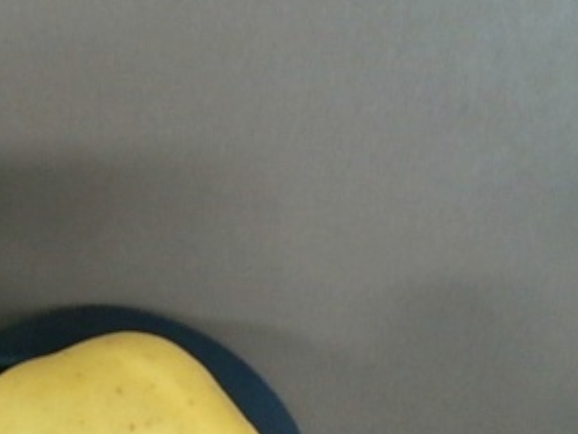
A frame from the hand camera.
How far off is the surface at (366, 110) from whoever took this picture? roughly 10.9 inches
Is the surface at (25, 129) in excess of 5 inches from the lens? yes
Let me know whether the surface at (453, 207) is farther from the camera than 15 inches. no
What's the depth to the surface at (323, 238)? roughly 11.2 inches
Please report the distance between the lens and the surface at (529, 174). roughly 11.0 inches
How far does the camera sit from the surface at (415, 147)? roughly 11.0 inches
